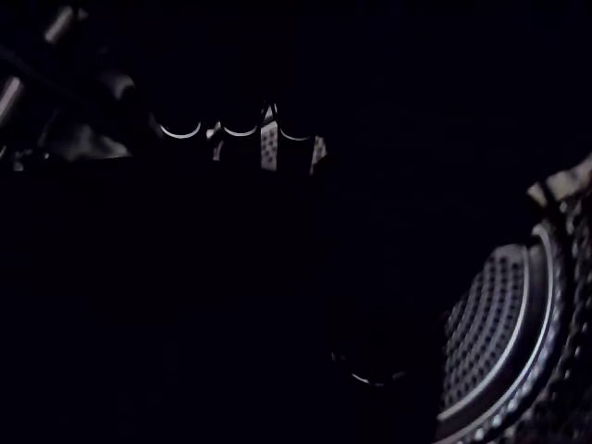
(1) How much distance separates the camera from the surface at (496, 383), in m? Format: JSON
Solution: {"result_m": 0.365}
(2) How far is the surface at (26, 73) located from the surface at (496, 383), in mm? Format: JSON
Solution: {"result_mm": 539}
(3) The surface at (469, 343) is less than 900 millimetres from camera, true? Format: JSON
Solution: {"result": true}
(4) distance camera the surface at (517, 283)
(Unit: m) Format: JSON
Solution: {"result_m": 0.366}
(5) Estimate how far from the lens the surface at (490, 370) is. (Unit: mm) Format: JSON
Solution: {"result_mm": 374}
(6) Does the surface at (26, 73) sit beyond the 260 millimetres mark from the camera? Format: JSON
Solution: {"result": false}
